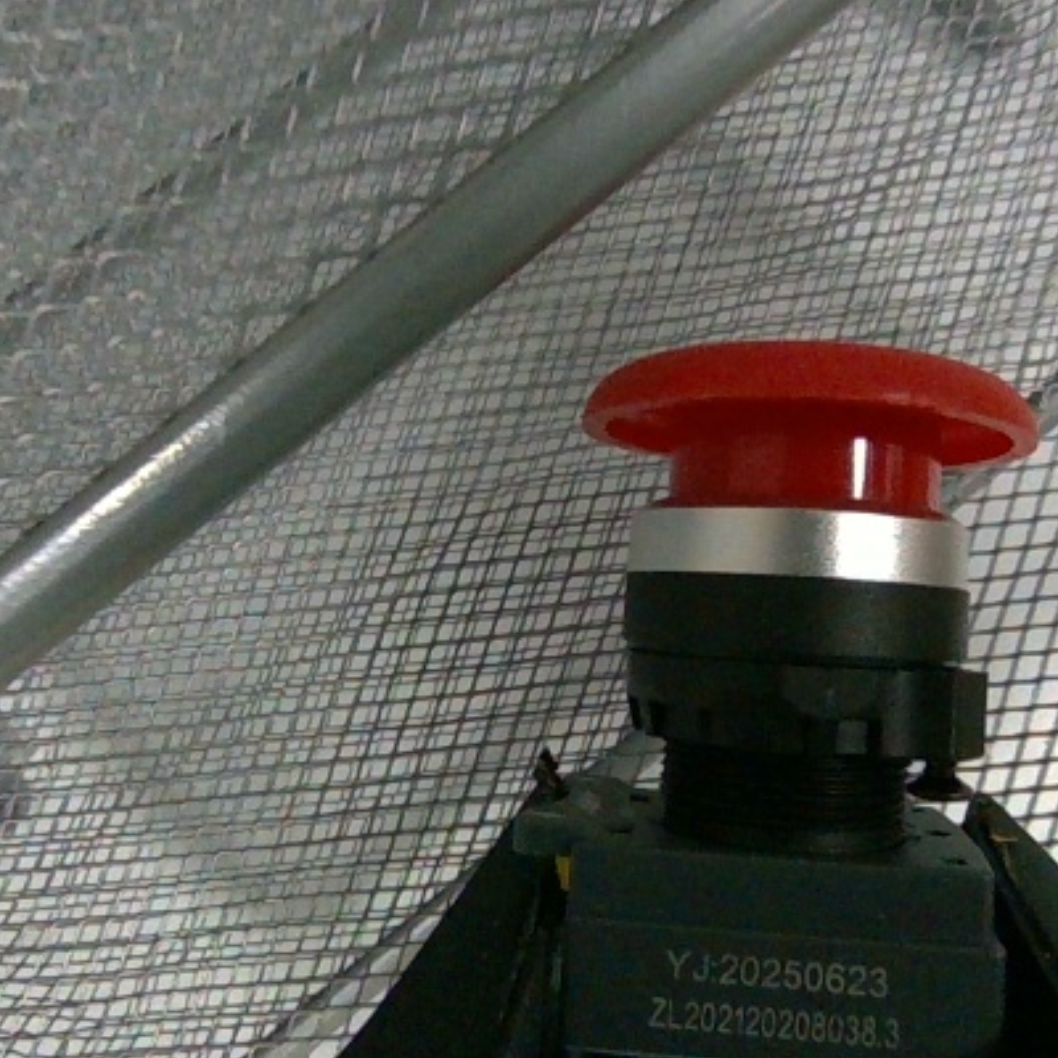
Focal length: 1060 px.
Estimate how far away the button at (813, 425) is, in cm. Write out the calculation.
Actual size: about 3.5 cm
Opposite edges: (586, 412), (1034, 438)
Size in pixels = sqrt((1034 - 586)^2 + (438 - 412)^2) = 449 px
Distance from the camera = focal length * actual size / size in pixels = 1060 * 3.5 / 449 = 8.3 cm
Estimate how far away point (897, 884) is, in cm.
7.5
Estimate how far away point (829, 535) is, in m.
0.077
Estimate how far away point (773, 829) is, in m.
0.078
